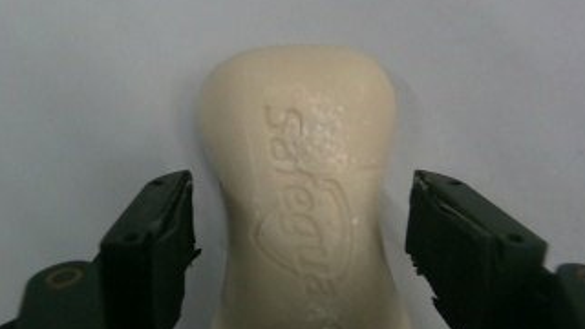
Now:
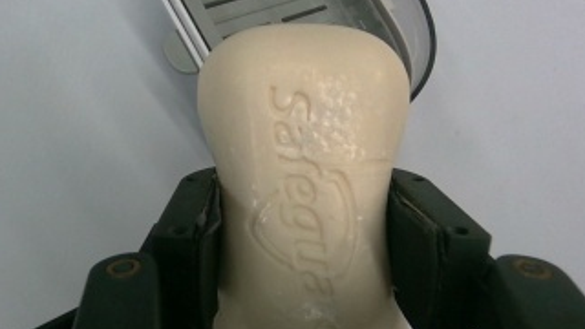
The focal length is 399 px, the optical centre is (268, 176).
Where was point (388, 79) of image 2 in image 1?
moved
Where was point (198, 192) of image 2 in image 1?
on the gripper
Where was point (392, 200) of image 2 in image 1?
on the gripper
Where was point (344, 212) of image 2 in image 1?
moved
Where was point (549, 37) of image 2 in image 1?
out of view
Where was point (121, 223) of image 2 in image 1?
out of view
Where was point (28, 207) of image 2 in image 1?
out of view
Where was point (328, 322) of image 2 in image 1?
moved
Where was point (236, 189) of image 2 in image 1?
moved
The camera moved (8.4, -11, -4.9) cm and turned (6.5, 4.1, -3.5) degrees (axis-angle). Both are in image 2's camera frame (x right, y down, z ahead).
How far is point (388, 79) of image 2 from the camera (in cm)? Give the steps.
In image 1: it moved, so can't triangulate
Depth ≈ 8.1 cm
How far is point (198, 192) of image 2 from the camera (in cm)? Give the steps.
In image 1: it moves with the camera, so can't triangulate
Depth ≈ 8.7 cm
